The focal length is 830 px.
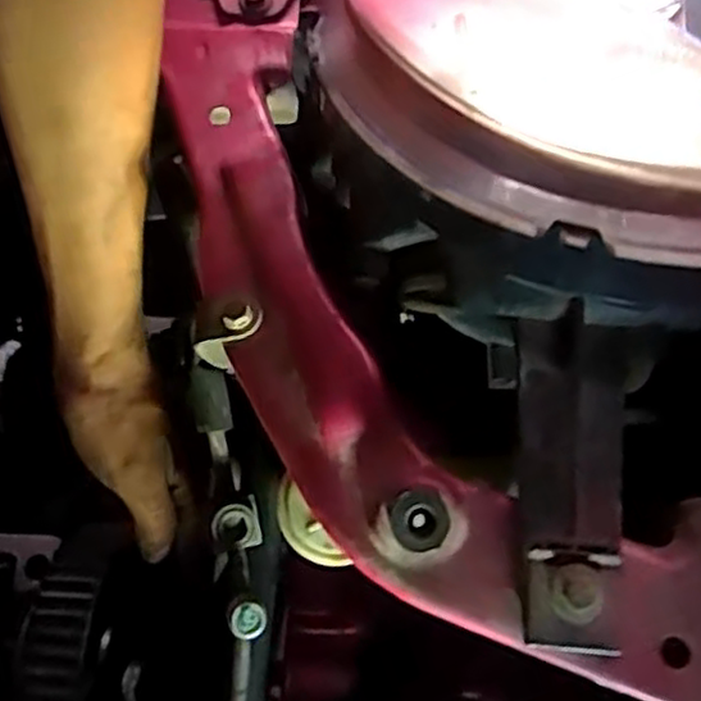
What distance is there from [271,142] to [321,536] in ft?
0.593

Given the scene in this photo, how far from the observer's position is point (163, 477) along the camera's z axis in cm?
40.5

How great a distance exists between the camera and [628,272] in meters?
0.280

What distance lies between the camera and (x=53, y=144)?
0.362m

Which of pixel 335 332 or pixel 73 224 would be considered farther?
pixel 73 224

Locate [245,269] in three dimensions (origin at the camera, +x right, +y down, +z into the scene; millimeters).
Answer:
(-44, -35, 349)

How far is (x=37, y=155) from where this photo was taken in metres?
0.367

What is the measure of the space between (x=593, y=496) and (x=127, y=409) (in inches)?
8.64

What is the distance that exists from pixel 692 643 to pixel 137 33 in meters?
0.320

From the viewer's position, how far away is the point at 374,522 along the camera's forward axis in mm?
305

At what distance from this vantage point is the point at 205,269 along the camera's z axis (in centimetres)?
35.7

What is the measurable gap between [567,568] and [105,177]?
0.252 meters

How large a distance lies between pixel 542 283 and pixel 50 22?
22.9cm

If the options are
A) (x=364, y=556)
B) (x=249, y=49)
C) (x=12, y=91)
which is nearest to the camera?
(x=364, y=556)

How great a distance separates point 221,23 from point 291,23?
37 mm

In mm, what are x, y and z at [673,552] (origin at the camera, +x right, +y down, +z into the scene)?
(113, 69, 296)

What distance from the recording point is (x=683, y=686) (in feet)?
0.927

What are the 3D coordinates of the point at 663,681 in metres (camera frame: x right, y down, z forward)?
(0.102, 0.107, 0.282)

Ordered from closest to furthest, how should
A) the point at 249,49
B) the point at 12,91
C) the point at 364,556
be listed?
the point at 364,556, the point at 12,91, the point at 249,49

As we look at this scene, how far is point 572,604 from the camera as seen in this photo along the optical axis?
0.900ft

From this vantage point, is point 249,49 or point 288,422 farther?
point 249,49

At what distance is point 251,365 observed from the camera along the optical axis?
33.7 centimetres
